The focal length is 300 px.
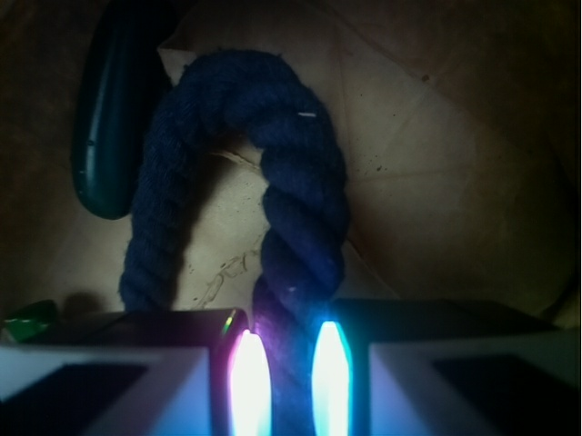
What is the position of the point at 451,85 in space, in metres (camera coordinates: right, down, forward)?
(0.062, -0.048, 0.101)

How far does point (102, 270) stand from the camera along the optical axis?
5.01 inches

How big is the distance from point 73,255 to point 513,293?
0.565ft

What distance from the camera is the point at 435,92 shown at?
0.103m

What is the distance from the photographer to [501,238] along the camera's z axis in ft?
0.318

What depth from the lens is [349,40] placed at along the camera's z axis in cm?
10.8

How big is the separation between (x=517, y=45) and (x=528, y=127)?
0.028 meters

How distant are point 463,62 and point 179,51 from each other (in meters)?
0.103

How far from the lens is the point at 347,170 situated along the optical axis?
0.357 feet

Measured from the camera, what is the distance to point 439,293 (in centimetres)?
10.1

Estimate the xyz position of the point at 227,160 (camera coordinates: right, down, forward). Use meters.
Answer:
(-0.019, -0.024, 0.115)

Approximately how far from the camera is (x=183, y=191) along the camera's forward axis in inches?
4.32

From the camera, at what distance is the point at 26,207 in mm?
116

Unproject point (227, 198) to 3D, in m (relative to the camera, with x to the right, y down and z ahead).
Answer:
(-0.019, -0.009, 0.116)

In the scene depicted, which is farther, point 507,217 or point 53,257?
point 53,257

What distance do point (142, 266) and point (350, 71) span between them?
106 millimetres

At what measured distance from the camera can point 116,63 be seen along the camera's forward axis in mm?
97

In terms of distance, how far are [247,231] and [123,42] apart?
79 mm

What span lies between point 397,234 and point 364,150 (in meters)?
0.032
